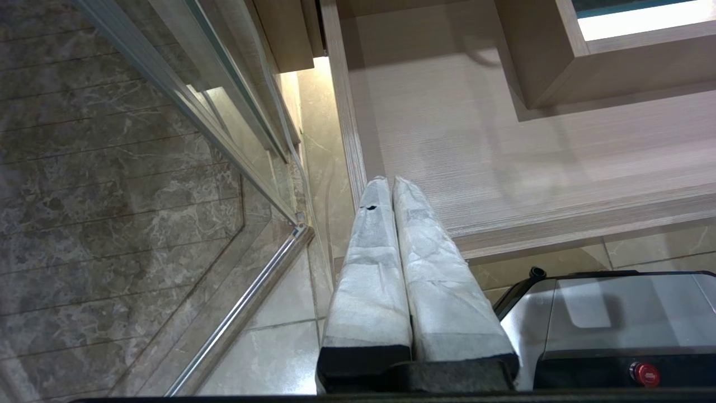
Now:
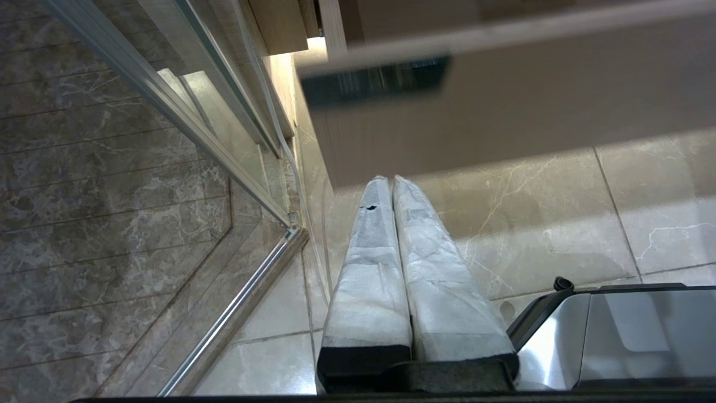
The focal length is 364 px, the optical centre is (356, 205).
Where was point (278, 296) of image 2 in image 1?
[287, 288]
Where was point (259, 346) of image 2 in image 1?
[270, 333]
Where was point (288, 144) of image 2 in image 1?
[296, 150]
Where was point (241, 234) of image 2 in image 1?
[252, 232]
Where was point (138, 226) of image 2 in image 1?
[159, 225]
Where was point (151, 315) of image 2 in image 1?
[173, 305]
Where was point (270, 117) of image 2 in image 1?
[280, 126]
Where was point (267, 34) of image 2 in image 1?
[278, 56]
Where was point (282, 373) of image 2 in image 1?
[290, 356]
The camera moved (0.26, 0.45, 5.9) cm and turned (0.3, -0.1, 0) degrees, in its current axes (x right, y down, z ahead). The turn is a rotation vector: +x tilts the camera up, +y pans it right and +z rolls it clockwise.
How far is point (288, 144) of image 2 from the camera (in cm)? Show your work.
Same point in image 1: (296, 150)
Lens distortion: small
With the camera's turn undone = (296, 150) rotated by (-0.3, 0.1, 0) degrees = (297, 152)
Shift in x = 297 - 288 = 9 px, too small to triangulate
Depth ≈ 59.4 cm
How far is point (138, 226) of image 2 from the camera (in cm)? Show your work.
Same point in image 1: (159, 225)
Lens distortion: small
With the camera's turn undone = (159, 225) rotated by (-0.3, 0.1, 0) degrees = (160, 227)
Shift in x = 160 - 138 = 22 px
Pixels from centre = 160 - 356 = -196 px
Depth = (focal length * move right - pixels from centre * move ahead) / shift = (364 * 0.26 - (-196) * 5.9) / 22 = (94.64 - (-1156.4)) / 22 = 1251.04 / 22 = 56.9 cm
